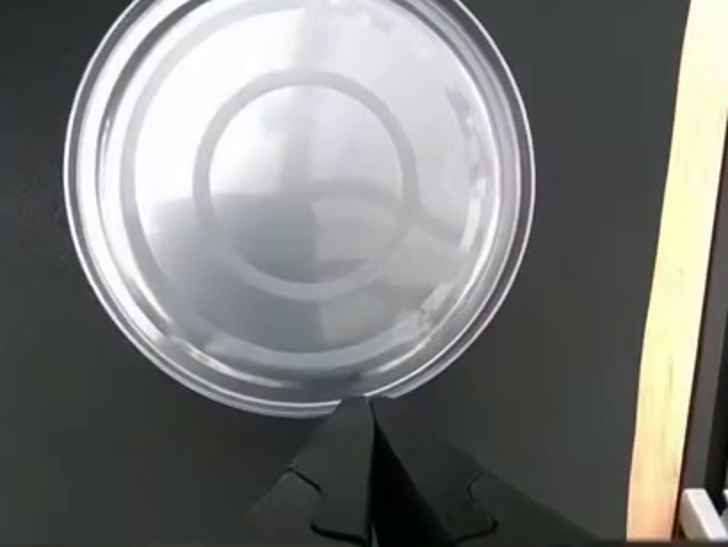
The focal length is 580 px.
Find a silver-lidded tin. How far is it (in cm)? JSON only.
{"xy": [299, 196], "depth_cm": 13.0}
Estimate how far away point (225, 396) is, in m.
0.134
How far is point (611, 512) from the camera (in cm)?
15.6
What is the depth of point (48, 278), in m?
0.134
